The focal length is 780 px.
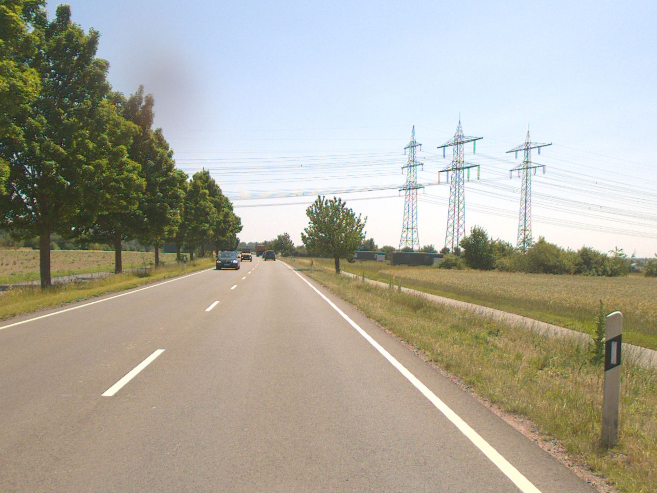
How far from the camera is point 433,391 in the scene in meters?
8.77

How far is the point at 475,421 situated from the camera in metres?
7.27

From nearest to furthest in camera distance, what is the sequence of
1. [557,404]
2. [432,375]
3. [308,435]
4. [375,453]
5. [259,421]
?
1. [375,453]
2. [308,435]
3. [259,421]
4. [557,404]
5. [432,375]

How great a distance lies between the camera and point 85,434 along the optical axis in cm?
644

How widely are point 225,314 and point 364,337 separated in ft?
18.1

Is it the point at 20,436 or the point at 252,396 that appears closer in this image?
the point at 20,436

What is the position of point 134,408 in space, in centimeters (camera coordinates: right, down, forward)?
(-190, 152, 759)

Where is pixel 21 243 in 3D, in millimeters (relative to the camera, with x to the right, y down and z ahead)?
(-13029, -108, 32690)

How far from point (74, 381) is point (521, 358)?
715 centimetres

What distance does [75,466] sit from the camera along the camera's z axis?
5.55 m

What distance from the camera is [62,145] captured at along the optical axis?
33024 mm

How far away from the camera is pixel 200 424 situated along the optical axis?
23.0 ft

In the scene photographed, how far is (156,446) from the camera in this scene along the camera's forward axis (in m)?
6.14

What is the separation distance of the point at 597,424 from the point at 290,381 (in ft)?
11.8

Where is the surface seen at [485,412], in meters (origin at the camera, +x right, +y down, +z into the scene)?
(1.54, 1.56, 7.71)

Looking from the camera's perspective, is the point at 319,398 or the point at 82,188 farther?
the point at 82,188

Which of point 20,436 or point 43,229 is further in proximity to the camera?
point 43,229

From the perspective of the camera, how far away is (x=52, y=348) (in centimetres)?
1218

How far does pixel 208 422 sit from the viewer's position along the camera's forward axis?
23.2 ft

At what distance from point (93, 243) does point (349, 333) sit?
35170mm

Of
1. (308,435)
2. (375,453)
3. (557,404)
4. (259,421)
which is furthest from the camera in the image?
(557,404)

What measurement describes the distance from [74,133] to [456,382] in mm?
24848

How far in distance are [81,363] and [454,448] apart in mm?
6100
